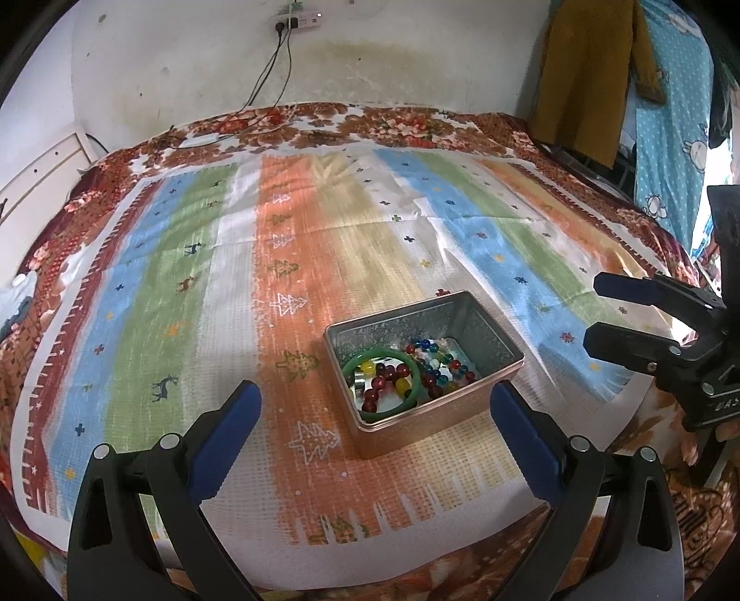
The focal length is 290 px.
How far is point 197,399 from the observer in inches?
8.52

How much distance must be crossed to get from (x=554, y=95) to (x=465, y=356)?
1.294 metres

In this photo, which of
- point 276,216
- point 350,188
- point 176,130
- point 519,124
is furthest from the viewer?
point 519,124

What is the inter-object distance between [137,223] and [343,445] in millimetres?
588

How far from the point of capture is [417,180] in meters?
0.597

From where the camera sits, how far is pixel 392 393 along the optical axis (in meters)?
0.248

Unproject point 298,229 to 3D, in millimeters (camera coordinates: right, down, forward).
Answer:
(-121, -119, 426)

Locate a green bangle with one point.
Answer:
(413, 370)

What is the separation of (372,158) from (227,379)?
0.642 meters

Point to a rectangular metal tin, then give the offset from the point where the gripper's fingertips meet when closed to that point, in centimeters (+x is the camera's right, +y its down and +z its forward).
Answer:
(497, 345), offset (10.5, -0.1, 9.6)

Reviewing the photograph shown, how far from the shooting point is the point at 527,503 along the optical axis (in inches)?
6.76

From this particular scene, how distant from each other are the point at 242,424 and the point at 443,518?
175mm

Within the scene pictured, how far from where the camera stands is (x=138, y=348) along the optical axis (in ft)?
0.792

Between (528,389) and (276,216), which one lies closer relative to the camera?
(528,389)

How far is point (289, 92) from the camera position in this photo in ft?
2.702

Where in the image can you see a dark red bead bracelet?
[381,383]

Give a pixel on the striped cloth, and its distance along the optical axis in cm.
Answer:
(323, 230), 42.6 cm

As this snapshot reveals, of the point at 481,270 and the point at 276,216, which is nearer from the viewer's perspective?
the point at 481,270

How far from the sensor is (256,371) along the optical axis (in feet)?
0.816

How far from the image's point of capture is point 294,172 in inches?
22.76

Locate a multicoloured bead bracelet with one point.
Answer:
(437, 364)

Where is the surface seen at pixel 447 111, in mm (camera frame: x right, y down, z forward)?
(320, -856, 1017)
